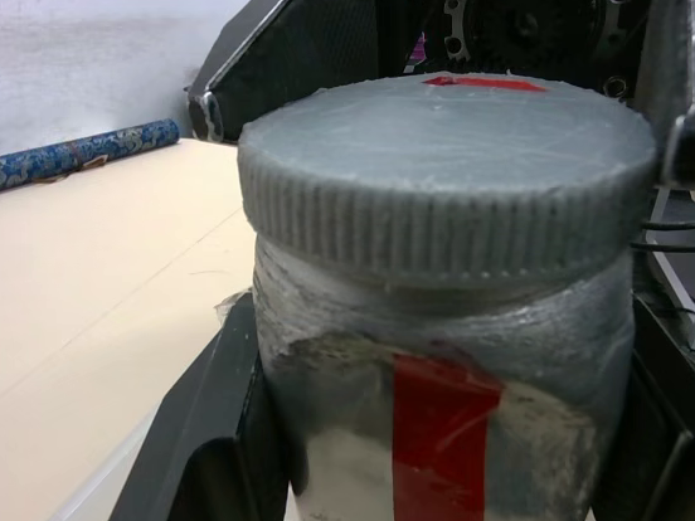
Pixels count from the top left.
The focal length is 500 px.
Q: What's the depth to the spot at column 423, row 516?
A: 64 millimeters
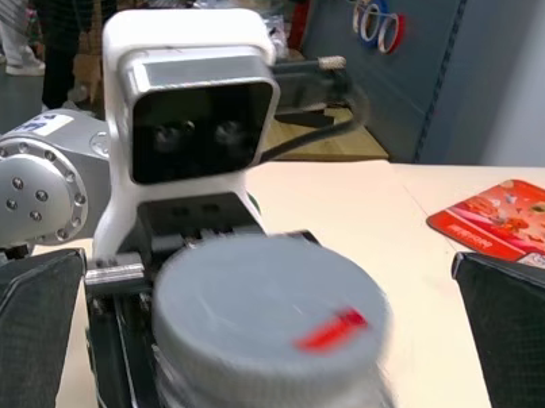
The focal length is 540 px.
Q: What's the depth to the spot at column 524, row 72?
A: 1108 millimeters
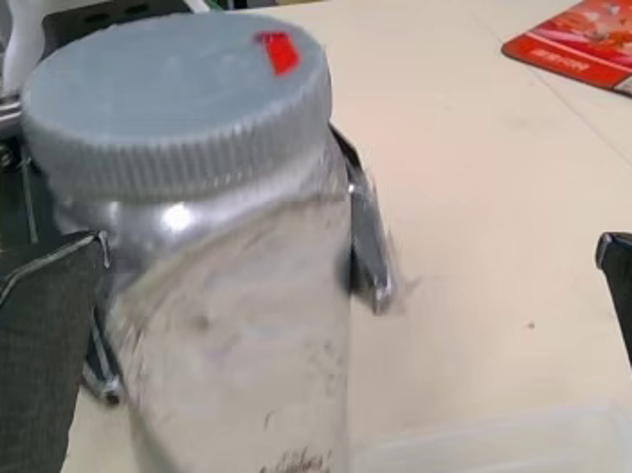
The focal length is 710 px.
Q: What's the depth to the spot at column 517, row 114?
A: 496 millimeters
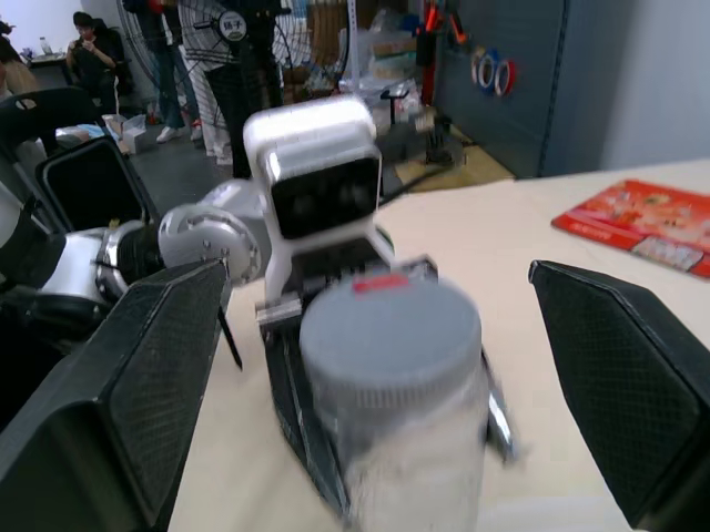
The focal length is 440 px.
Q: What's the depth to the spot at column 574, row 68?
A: 945 millimeters
